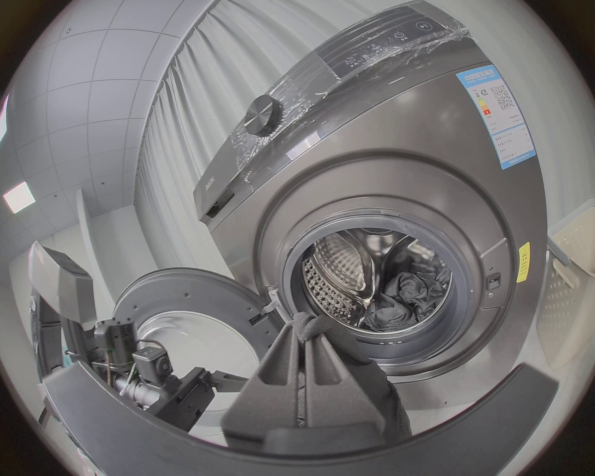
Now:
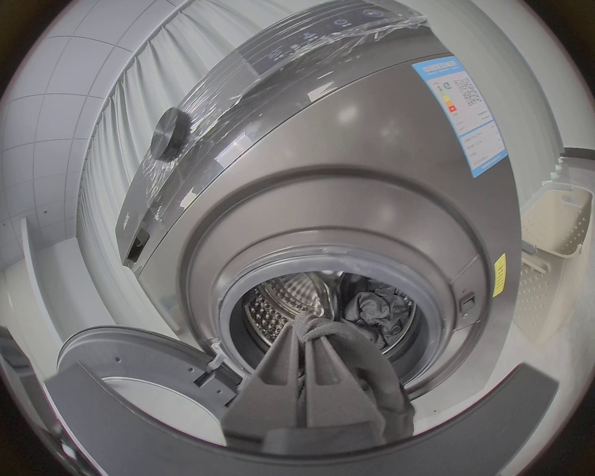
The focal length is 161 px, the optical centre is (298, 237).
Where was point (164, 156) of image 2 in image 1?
[260, 132]
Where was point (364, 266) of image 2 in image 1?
[411, 228]
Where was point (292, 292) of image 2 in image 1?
[338, 264]
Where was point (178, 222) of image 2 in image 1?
[266, 184]
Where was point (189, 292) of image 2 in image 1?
[262, 242]
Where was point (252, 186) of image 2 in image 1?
[332, 160]
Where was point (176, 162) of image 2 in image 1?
[271, 138]
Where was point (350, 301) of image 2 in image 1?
[392, 279]
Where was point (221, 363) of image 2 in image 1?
[274, 308]
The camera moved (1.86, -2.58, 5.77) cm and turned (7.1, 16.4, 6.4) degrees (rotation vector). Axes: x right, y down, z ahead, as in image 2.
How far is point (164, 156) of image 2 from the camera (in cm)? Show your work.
In image 1: (260, 132)
Lens distortion: too large to triangulate
Depth ≈ 12.6 cm
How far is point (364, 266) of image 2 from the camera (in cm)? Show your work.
In image 1: (411, 228)
Lens distortion: too large to triangulate
Depth ≈ 13.9 cm
